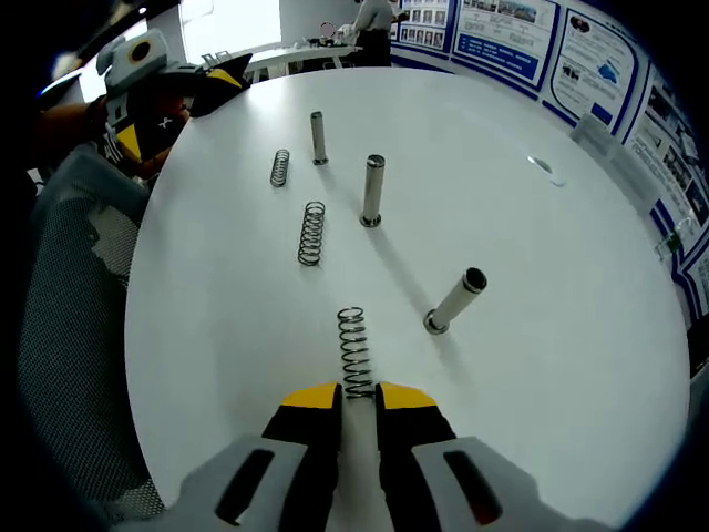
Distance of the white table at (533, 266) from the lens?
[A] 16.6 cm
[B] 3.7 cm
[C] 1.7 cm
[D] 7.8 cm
A
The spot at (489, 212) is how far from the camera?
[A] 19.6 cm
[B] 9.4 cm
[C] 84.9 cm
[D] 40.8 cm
A
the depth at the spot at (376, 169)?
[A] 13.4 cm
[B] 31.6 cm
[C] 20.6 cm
A
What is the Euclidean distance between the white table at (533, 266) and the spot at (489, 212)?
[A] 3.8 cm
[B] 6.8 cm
B
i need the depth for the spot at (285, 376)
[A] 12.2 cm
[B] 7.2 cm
A
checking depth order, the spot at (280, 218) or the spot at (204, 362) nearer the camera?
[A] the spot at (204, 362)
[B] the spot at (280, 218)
A
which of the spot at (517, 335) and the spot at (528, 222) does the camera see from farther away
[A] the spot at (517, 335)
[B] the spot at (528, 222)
B
